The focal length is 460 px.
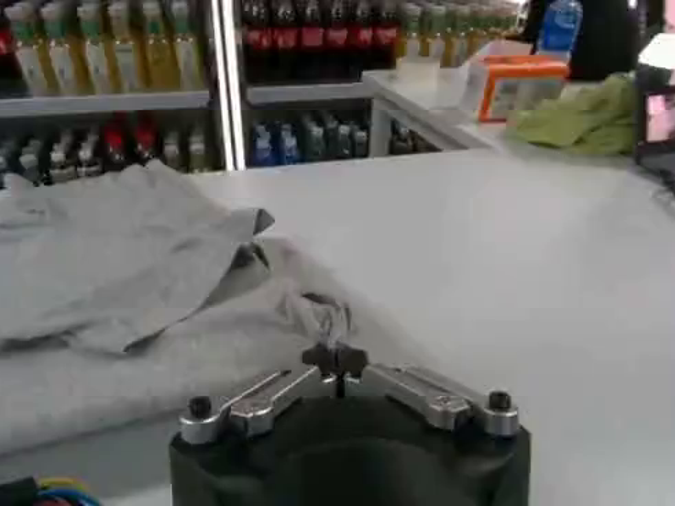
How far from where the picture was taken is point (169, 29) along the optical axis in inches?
44.57

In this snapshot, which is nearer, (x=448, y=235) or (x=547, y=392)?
(x=547, y=392)

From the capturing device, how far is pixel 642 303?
350 mm

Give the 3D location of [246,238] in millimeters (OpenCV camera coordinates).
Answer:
(-73, -11, 365)

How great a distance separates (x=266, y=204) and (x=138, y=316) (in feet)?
0.68

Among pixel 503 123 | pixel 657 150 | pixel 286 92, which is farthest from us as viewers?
pixel 286 92

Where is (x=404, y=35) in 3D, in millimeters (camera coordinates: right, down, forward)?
(187, -609, 1286)

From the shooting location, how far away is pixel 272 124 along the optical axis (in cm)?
144.8

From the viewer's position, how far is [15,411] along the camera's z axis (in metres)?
0.23

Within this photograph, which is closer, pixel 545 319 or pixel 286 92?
pixel 545 319

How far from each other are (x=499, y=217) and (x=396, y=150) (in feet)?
3.29

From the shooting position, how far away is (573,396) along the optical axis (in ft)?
0.88

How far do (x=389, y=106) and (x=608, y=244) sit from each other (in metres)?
0.74

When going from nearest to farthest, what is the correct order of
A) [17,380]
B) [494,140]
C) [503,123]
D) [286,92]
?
[17,380] → [494,140] → [503,123] → [286,92]

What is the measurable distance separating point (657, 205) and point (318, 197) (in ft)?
1.22

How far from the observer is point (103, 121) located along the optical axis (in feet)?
4.38

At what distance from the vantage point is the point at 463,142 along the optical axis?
740 millimetres

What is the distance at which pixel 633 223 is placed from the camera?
46.7cm

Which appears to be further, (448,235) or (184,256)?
(448,235)

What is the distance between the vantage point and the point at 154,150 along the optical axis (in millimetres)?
1230

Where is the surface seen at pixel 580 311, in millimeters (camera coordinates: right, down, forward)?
(179, 43, 338)

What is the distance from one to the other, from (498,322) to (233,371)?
0.615 feet

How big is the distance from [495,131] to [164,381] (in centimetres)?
65.5
